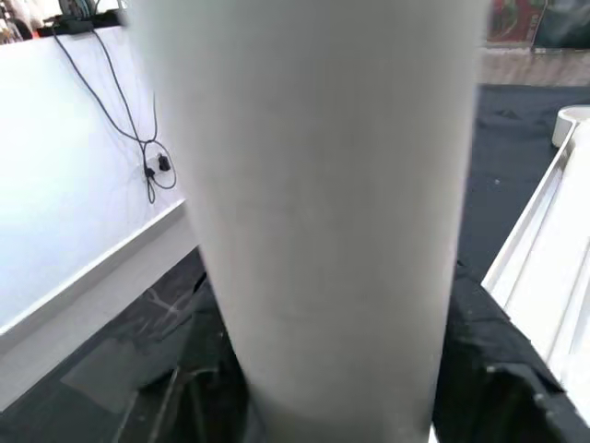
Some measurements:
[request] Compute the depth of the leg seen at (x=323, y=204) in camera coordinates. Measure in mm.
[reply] Approximately 52 mm
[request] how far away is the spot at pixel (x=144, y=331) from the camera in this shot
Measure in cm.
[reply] Approximately 26.6 cm
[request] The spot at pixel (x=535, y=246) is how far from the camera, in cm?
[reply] Approximately 27.6 cm
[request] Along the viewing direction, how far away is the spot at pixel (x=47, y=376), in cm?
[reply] Approximately 24.5 cm
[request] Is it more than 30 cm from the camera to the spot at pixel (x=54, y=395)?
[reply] No
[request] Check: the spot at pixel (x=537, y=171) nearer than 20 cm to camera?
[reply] No
